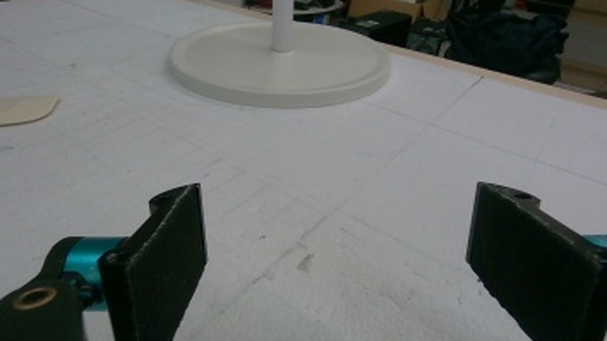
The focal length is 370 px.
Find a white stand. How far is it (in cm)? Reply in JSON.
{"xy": [302, 65], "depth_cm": 32.5}
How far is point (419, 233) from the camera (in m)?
0.181
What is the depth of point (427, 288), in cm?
15.5
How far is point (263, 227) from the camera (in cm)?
18.0
